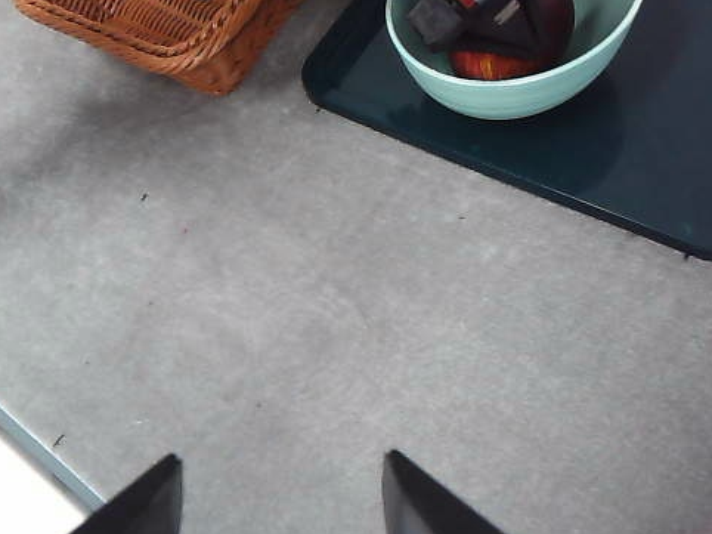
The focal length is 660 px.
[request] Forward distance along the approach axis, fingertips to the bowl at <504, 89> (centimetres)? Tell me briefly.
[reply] 21.6 cm.
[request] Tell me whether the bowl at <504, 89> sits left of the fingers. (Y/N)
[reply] N
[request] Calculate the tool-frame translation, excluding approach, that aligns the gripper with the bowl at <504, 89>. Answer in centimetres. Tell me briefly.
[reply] Move 10.2 cm right and 5.8 cm up.
